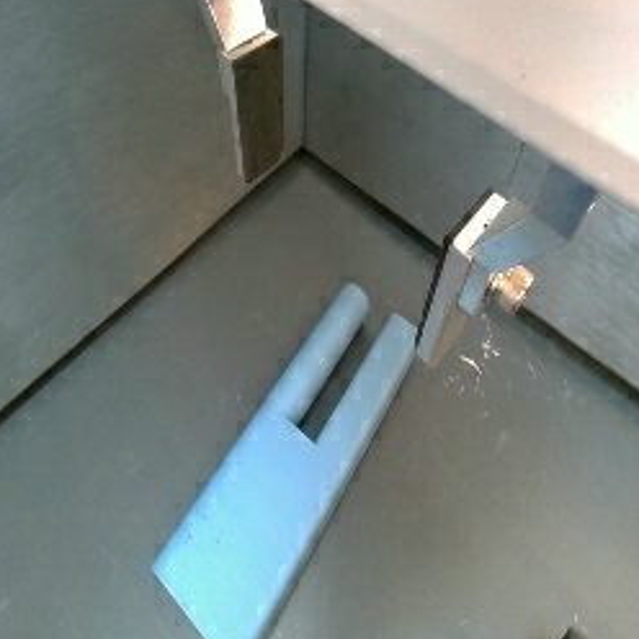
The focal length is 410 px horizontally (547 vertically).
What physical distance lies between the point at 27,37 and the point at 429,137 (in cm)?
24.2

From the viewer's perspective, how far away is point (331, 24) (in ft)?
1.010

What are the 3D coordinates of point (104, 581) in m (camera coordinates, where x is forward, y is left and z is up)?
(0.182, 0.099, -0.091)

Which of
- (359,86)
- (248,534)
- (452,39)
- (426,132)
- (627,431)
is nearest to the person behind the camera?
(452,39)

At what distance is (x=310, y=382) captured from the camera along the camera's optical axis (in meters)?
0.211

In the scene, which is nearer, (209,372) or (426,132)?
(209,372)

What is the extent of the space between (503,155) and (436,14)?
0.678 feet

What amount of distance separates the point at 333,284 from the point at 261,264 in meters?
0.050

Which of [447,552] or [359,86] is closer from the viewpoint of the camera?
[447,552]

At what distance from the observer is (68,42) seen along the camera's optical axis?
0.748ft

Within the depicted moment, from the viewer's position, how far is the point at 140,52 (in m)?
0.250

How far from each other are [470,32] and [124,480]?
0.689ft

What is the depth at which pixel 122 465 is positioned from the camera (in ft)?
0.683

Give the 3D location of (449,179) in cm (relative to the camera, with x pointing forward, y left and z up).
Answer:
(26.5, -8.5, 6.9)

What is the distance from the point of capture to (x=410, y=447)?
0.213 meters

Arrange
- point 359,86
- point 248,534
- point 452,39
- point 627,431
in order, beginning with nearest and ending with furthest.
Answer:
point 452,39 < point 248,534 < point 627,431 < point 359,86

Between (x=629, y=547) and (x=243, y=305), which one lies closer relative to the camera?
(x=629, y=547)

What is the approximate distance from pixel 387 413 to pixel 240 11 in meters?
0.159

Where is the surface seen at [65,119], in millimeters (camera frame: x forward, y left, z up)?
(228, 146, 86)

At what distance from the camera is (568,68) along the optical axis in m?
0.059

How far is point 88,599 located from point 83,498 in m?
0.037

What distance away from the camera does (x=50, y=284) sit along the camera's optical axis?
225 mm

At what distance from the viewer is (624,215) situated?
0.722 feet
